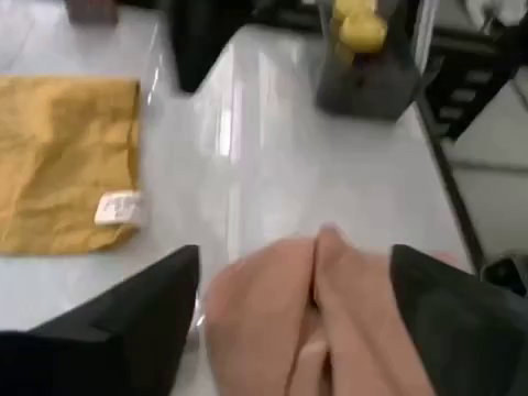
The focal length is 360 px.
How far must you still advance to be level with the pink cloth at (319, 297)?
15.2 cm
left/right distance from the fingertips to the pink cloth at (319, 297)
right by 3.3 cm
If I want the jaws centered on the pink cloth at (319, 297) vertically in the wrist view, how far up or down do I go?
down by 11.9 cm
